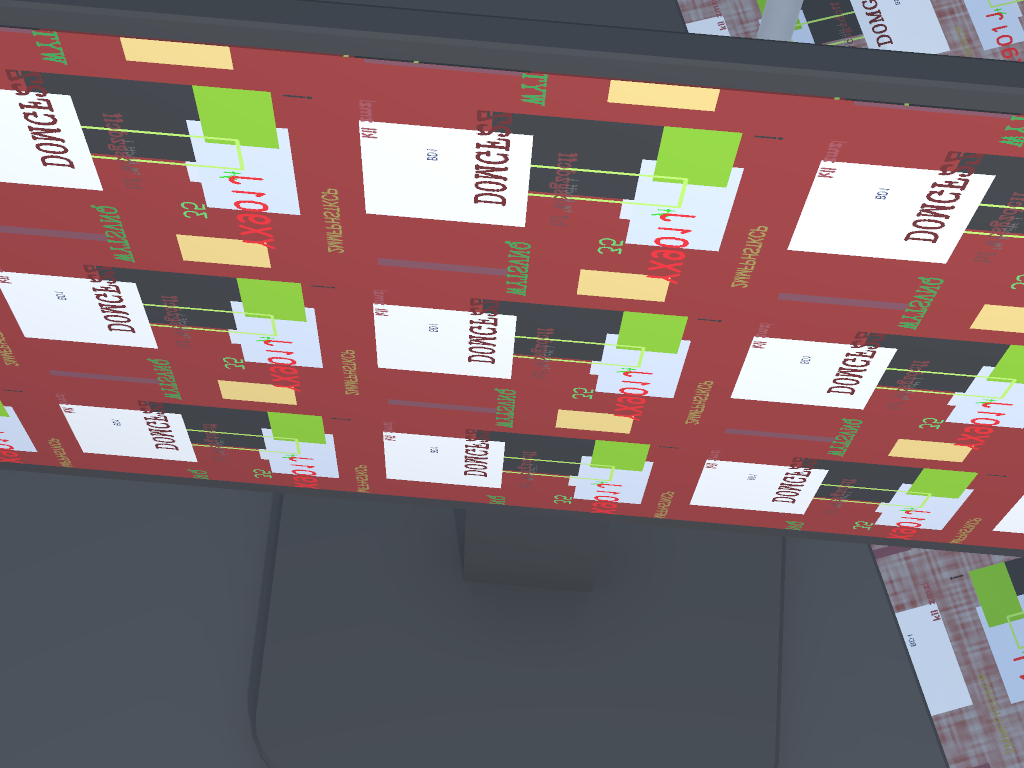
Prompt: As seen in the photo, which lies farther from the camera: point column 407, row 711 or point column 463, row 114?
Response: Point column 407, row 711.

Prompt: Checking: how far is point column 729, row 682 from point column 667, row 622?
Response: About 36 millimeters.

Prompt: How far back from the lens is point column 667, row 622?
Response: About 858 millimeters.

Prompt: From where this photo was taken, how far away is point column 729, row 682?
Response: About 850 millimeters.

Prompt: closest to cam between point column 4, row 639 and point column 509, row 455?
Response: Point column 509, row 455.

